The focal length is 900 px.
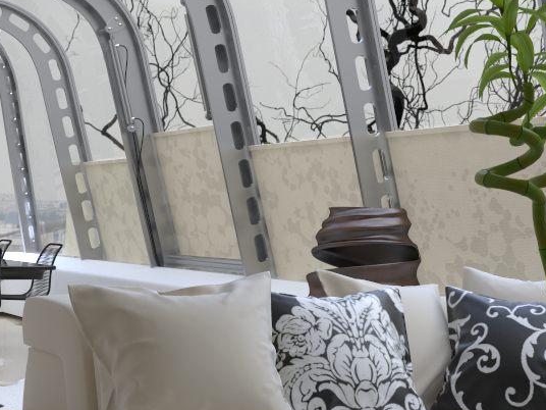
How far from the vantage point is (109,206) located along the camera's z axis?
30.1 feet

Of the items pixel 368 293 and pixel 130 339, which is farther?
pixel 368 293

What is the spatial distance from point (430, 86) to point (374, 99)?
1.42 ft

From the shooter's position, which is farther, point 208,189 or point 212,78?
point 208,189

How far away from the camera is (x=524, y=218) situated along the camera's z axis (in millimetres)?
4942

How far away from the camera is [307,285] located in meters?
6.33

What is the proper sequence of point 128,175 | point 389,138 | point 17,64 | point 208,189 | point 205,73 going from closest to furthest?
point 389,138 < point 205,73 < point 208,189 < point 128,175 < point 17,64

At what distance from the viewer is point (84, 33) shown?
28.6ft

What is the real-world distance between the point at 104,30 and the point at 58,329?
5492 millimetres

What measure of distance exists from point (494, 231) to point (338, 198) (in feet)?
4.45

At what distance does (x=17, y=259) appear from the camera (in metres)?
10.5

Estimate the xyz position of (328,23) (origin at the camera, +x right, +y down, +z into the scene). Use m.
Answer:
(0.37, -1.20, 5.95)

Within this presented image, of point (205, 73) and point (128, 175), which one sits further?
point (128, 175)

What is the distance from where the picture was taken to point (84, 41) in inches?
347

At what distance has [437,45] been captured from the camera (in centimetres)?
523

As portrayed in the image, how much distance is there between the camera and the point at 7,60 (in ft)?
34.1

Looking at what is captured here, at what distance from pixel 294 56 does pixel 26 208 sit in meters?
5.79

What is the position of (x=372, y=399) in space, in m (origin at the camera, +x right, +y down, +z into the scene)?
(0.29, 0.56, 2.63)

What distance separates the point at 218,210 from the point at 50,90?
2799 millimetres

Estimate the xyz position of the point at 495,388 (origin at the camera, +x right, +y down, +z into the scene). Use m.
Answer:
(0.70, 0.58, 2.84)

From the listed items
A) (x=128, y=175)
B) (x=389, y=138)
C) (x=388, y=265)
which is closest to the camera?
(x=388, y=265)

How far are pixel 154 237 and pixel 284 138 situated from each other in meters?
2.10

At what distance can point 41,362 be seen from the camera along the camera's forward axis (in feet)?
9.73
